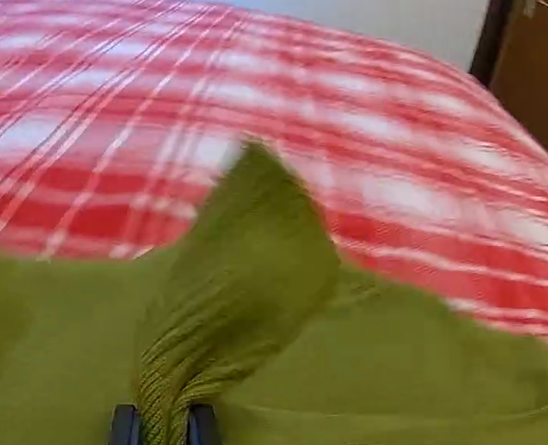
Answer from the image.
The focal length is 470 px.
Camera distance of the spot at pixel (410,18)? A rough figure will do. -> 194 centimetres
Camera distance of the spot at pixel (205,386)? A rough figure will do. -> 11 centimetres
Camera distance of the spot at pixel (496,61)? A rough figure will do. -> 193 centimetres
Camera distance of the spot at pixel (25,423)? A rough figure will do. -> 15 centimetres
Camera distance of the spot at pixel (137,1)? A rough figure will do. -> 98 centimetres
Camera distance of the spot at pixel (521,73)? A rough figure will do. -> 193 centimetres
